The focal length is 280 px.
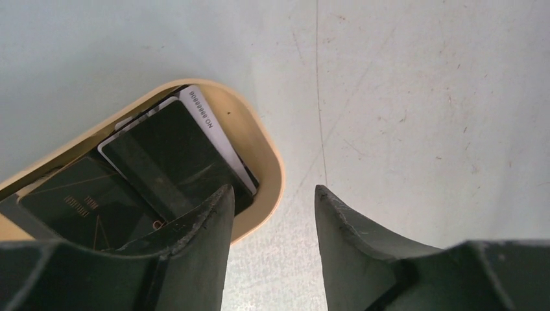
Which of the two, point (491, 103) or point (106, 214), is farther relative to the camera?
point (491, 103)

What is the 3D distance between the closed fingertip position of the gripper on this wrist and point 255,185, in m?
0.050

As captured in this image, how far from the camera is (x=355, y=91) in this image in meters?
0.215

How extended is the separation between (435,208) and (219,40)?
0.260 metres

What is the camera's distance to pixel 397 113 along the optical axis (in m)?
0.233

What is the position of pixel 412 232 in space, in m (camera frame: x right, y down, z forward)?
(0.139, 0.078, 0.284)

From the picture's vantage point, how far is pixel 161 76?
17.3 cm

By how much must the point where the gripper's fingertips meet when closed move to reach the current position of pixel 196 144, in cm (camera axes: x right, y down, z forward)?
(-4.8, -2.5, 2.2)

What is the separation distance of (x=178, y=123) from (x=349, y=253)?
127 millimetres

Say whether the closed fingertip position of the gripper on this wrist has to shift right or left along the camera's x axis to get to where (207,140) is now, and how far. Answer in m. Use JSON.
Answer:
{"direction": "left", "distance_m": 0.041}

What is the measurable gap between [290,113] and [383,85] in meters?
0.080

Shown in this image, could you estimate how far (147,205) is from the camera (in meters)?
0.178

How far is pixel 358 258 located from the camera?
6.7 centimetres

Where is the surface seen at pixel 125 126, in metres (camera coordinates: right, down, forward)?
(-0.087, -0.017, 0.160)

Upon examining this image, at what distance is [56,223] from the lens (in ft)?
0.472

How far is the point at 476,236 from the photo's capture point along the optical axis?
321mm

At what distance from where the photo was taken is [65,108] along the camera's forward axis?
0.162m

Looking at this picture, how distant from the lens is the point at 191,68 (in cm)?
17.6

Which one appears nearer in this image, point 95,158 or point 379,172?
point 95,158

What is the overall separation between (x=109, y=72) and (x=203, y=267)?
0.138 m

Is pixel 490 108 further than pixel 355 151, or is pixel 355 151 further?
pixel 490 108

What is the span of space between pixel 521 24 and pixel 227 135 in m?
0.274

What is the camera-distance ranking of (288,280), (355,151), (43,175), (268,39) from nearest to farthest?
1. (43,175)
2. (268,39)
3. (355,151)
4. (288,280)

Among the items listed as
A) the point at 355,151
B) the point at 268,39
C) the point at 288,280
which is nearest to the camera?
the point at 268,39

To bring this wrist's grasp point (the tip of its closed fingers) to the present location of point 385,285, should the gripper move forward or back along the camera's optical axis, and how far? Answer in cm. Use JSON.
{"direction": "back", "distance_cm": 9.6}

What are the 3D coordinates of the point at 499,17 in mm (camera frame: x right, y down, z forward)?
(189, -118, 234)

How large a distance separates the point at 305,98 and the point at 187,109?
86 mm
